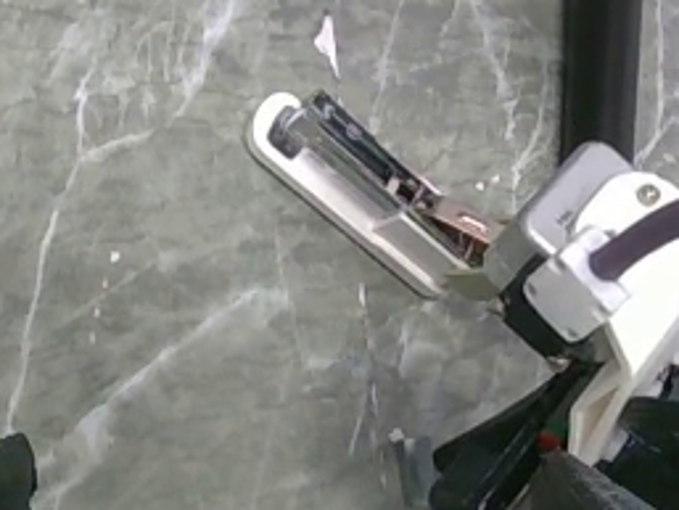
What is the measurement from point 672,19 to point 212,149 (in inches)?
11.75

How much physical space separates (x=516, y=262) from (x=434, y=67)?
229 millimetres

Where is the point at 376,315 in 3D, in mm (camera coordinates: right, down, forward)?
(14, 24, 407)

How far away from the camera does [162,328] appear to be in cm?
35.7

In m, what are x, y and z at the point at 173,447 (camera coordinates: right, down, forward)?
(-0.057, 0.066, 0.347)

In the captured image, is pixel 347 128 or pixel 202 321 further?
pixel 347 128

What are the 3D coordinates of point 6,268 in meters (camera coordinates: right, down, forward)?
(-0.108, 0.004, 0.333)

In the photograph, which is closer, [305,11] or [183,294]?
[183,294]

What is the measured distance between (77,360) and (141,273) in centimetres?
3.9

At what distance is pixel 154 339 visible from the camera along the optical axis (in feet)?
1.161

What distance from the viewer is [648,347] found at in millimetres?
245

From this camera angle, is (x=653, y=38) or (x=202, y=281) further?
(x=653, y=38)

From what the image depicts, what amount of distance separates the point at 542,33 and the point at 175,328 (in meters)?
0.248

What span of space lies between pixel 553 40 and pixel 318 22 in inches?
5.28

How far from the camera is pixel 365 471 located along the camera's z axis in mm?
385

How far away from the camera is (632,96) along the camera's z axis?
482mm

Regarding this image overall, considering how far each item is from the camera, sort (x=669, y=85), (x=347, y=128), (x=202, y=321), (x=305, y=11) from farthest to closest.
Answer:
(x=669, y=85) > (x=305, y=11) > (x=347, y=128) > (x=202, y=321)

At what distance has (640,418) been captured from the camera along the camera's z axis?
28.3 cm

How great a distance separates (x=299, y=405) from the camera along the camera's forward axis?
378 millimetres

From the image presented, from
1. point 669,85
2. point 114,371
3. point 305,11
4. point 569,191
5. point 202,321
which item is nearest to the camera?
point 569,191

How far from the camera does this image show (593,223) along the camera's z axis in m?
0.244

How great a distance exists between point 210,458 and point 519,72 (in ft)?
0.791

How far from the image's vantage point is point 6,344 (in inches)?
12.85
